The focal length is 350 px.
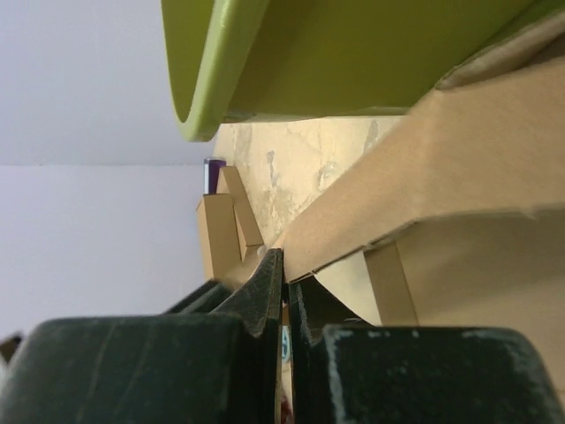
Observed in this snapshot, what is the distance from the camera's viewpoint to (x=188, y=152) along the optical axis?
34.48 inches

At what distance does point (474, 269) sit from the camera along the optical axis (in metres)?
0.22

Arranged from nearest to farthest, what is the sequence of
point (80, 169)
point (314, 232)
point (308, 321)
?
point (308, 321)
point (314, 232)
point (80, 169)

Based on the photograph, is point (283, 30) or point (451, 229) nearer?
point (283, 30)

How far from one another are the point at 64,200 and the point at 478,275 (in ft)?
2.75

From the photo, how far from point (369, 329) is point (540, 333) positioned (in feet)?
0.67

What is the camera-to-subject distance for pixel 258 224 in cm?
59.8

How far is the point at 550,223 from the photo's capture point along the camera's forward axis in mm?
174

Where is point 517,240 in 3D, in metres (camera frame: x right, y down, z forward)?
(0.127, 0.013, 0.191)

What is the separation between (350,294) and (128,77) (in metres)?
0.56

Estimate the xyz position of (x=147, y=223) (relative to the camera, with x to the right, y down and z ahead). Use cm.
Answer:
(-33.4, 1.3, 81.7)

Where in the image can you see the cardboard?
(459, 150)

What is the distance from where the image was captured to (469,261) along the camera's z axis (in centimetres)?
22.3

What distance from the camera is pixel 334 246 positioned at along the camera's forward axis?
114mm

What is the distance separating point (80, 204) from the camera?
78.1 cm

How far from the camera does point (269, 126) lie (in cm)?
51.6

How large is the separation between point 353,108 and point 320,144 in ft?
0.71

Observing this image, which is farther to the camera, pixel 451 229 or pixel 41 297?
pixel 41 297
